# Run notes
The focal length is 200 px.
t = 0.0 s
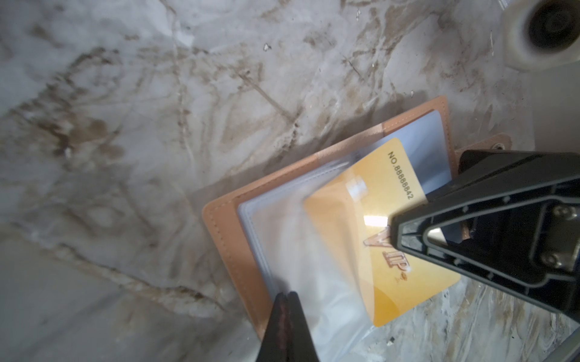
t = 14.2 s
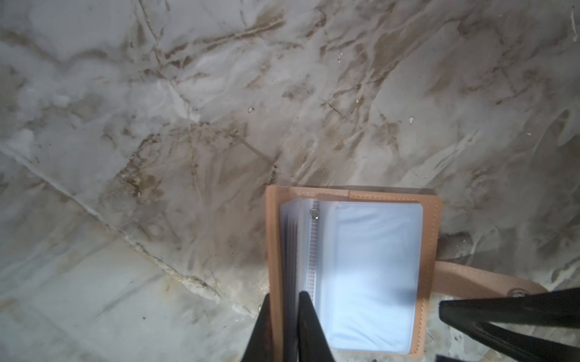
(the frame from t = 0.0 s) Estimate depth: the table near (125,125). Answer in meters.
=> 0.078
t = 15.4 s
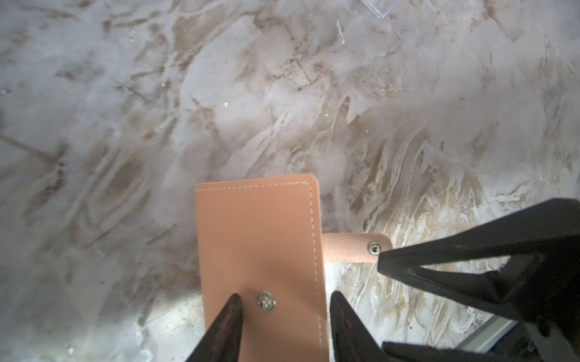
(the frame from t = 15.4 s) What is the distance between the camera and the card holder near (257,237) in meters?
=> 0.091
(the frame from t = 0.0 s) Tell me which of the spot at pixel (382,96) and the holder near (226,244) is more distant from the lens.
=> spot at pixel (382,96)
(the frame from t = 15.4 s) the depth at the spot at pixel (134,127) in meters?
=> 0.114
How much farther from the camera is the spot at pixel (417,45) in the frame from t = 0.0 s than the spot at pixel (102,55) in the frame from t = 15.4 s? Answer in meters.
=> 0.029
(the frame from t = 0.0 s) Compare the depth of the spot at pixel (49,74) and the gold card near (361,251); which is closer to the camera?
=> spot at pixel (49,74)
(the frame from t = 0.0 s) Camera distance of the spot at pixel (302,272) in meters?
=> 0.099
